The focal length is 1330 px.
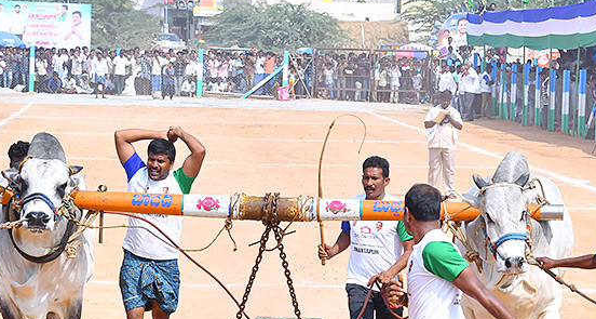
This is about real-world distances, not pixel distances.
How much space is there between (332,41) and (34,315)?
64361 millimetres

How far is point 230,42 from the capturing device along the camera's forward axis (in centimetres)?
7308

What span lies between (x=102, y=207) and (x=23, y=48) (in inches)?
2057

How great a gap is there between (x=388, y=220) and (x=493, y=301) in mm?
1731

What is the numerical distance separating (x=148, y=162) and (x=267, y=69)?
164 ft

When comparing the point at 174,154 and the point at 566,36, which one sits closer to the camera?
the point at 174,154

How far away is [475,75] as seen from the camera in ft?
160

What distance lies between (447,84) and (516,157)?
39505 mm

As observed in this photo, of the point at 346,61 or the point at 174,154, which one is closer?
the point at 174,154

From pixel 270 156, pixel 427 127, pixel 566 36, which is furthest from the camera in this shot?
pixel 566 36

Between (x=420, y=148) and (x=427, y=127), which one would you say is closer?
(x=427, y=127)

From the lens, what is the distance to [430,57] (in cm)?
5941

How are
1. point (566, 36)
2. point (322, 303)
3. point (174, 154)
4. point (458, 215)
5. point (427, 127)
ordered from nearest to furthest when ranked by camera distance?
1. point (458, 215)
2. point (174, 154)
3. point (322, 303)
4. point (427, 127)
5. point (566, 36)

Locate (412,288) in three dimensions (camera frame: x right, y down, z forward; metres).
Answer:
(0.60, 0.67, 6.89)

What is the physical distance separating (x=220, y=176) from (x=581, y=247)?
9.30 m

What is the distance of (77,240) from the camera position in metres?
9.47

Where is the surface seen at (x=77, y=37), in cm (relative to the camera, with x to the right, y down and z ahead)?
(-1074, -592, 6535)

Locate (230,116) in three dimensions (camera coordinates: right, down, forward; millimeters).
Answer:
(-2248, -1433, 44560)

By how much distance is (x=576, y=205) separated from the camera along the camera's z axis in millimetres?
21943

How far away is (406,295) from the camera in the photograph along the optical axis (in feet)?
24.9

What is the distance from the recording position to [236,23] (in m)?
73.7

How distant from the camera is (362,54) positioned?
62.7 meters

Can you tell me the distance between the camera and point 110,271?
620 inches
